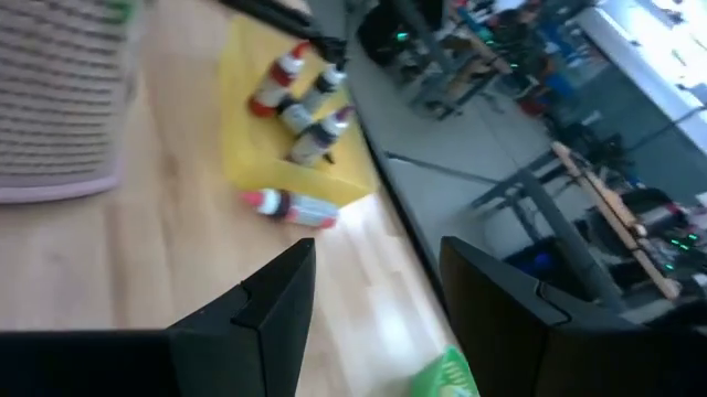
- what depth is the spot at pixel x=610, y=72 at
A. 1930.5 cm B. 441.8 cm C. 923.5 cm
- B.
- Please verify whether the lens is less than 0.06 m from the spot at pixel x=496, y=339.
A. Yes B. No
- B.
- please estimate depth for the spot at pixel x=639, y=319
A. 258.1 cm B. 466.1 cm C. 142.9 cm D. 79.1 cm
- A.
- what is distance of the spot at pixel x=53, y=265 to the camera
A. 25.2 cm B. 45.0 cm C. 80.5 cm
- A.
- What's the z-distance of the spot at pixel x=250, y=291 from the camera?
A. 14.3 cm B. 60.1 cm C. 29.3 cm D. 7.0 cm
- D.
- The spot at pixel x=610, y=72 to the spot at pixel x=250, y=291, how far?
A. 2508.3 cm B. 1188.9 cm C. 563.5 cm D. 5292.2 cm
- C.
